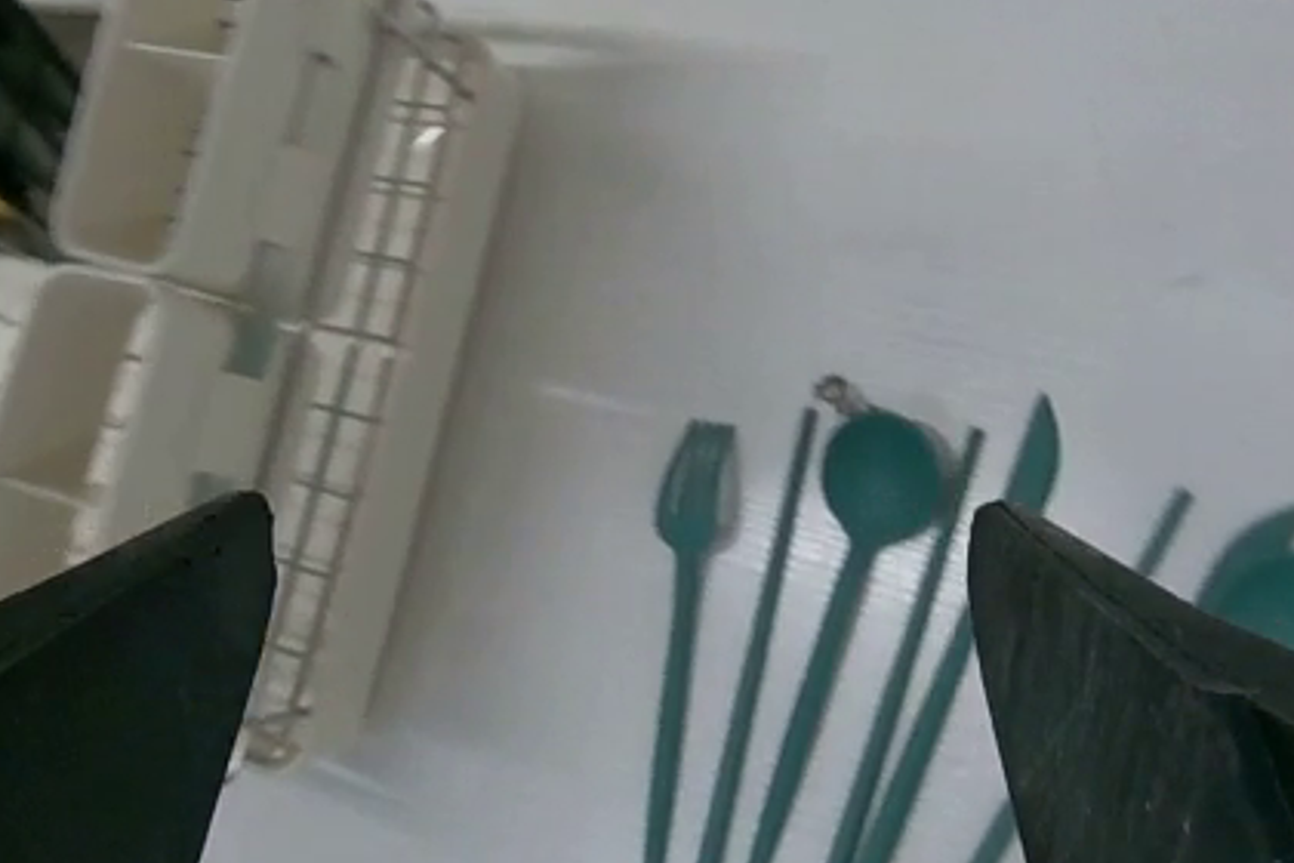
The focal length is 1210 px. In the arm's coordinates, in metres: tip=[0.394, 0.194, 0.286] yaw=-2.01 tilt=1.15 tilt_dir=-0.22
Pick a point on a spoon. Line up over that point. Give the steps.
Spoon: at (885, 479)
Spot straight below the gripper: (1022, 607)
Gap right in the image ≈ -0.039 m
Gap up in the image ≈ 0.041 m
Image right, in the arm's axes = (cos(yaw), sin(yaw)) = (cos(-2.01), sin(-2.01)) = (-0.425, -0.905)
Image up, in the arm's axes = (-sin(yaw), cos(yaw)) = (0.905, -0.425)
Move = gap right × image right + gap up × image up = -0.039 × (-0.425, -0.905) + 0.041 × (0.905, -0.425) = (0.054, 0.018) m
New position = tip + move = (0.394, 0.194) + (0.054, 0.018) = (0.448, 0.212) m
Length of the move = √(0.054² + 0.018²) = 0.057 m
Already lined up (within 0.02 m)? 0.057 ≥ 0.02, so no
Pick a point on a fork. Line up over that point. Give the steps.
Fork: at (700, 485)
Spot straight below the gripper: (1022, 607)
Gap right in the image ≈ -0.108 m
Gap up in the image ≈ 0.044 m
Image right, in the arm's axes = (cos(yaw), sin(yaw)) = (cos(-2.01), sin(-2.01)) = (-0.425, -0.905)
Image up, in the arm's axes = (-sin(yaw), cos(yaw)) = (0.905, -0.425)
Move = gap right × image right + gap up × image up = -0.108 × (-0.425, -0.905) + 0.044 × (0.905, -0.425) = (0.086, 0.079) m
New position = tip + move = (0.394, 0.194) + (0.086, 0.079) = (0.480, 0.273) m
Length of the move = √(0.086² + 0.079²) = 0.117 m
Already lined up (within 0.02 m)? 0.117 ≥ 0.02, so no
